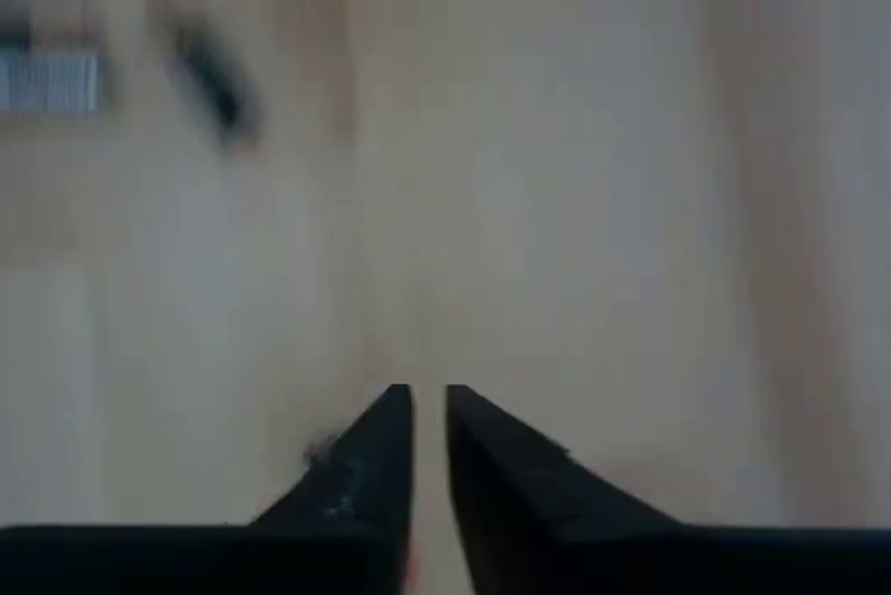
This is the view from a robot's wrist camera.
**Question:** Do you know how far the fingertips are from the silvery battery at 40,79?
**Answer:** approx. 15.7 cm

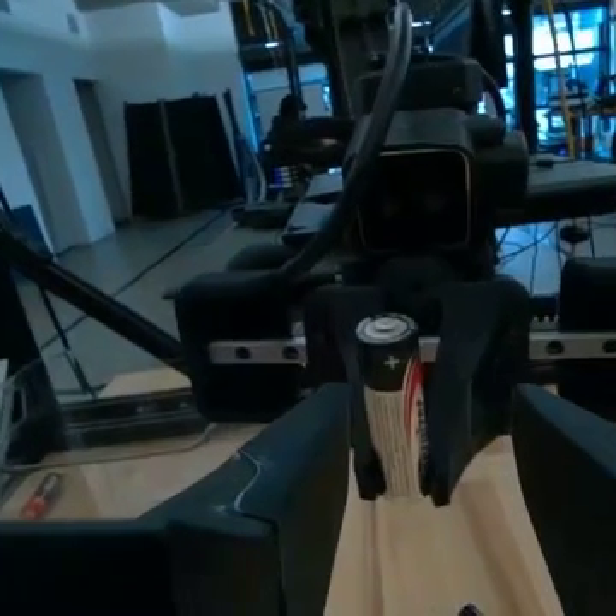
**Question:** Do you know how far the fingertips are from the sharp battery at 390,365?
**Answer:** approx. 1.8 cm

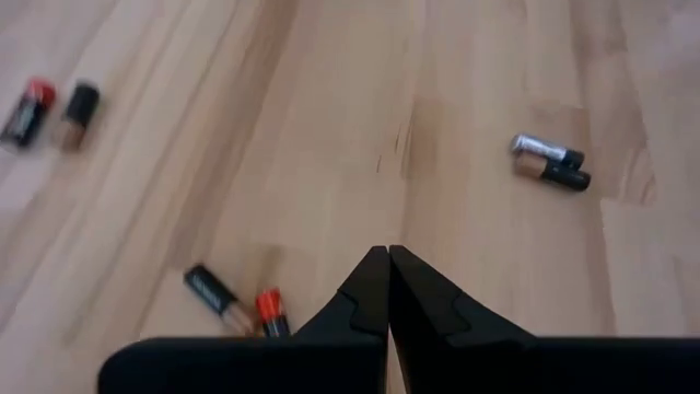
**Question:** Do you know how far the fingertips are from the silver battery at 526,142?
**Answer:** approx. 19.1 cm

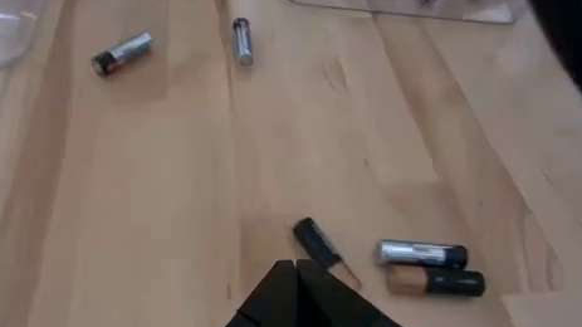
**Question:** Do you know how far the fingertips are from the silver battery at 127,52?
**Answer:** approx. 26.3 cm

